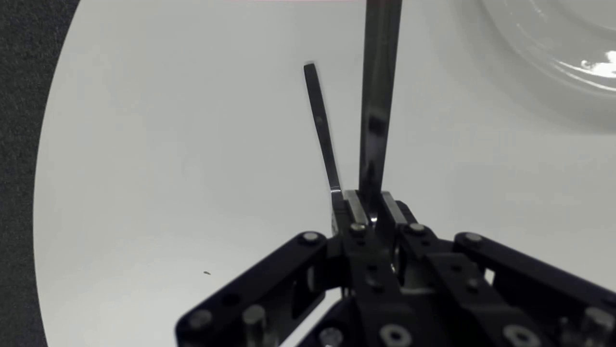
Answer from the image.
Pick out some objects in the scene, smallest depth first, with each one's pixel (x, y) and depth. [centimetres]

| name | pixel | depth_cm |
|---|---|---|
| white plate | [573, 42] | 23.7 |
| white plate | [179, 149] | 32.9 |

